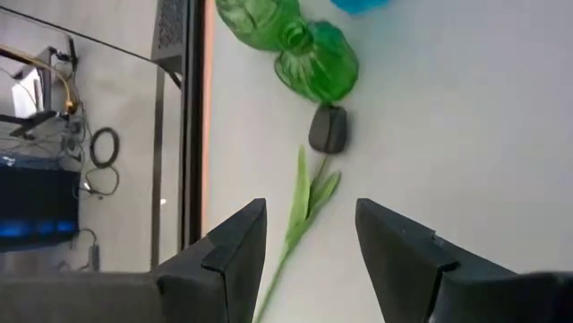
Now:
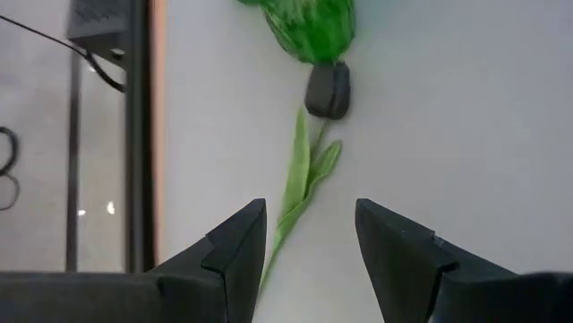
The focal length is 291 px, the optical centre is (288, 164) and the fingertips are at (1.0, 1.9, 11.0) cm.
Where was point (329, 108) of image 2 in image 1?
[325, 145]
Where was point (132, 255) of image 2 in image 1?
[183, 243]
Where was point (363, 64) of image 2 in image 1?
[362, 105]
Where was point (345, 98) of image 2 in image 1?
[341, 136]
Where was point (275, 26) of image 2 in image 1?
[283, 80]
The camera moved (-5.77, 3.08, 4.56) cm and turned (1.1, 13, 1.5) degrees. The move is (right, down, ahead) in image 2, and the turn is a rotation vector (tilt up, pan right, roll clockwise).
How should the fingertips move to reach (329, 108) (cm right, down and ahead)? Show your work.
In image 1: (325, 145)
Lens distortion: small
Corrected for the turn = (325, 145) rotated by (-1.1, -13, -1.5) degrees = (258, 151)
Shift in x = 258 - 329 = -71 px
Pixels from centre = 258 - 288 = -30 px
Depth = (focal length × move right - pixels from centre × move ahead) / shift = (291 × (-5.77) - (-30) × 4.56) / (-71) = (-1679.07 - (-136.8)) / (-71) = -1542.27 / (-71) = 21.7 cm
Right of the camera = (x - centre x) × depth / focal length = (329 - 288) × 21.7 / 291 = 3.1 cm
Down from the camera = (y - centre y) × depth / focal length = (108 - 164) × 21.7 / 291 = -4.2 cm
From the fingertips = (right, down, depth) - fingertips = (3.1, -4.2, 21.7) - (1.0, 1.9, 11.0) = (2.1, -6.1, 10.7) cm
Would closing now pinch that exact spot? no
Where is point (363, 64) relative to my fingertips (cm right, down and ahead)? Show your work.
In image 1: (362, 105)
Lens distortion: small
Corrected for the turn = (362, 105) rotated by (-1.1, -13, -1.5) degrees = (293, 111)
Shift in x = 293 - 363 = -70 px
Pixels from centre = 293 - 288 = 5 px
Depth = (focal length × move right - pixels from centre × move ahead) / shift = (291 × (-5.77) - 5 × 4.56) / (-70) = (-1679.07 - 22.8) / (-70) = -1701.87 / (-70) = 24.3 cm
Right of the camera = (x - centre x) × depth / focal length = (363 - 288) × 24.3 / 291 = 6.3 cm
Down from the camera = (y - centre y) × depth / focal length = (64 - 164) × 24.3 / 291 = -8.4 cm
From the fingertips = (right, down, depth) - fingertips = (6.3, -8.4, 24.3) - (1.0, 1.9, 11.0) = (5.3, -10.3, 13.3) cm
Would closing now pinch that exact spot? no
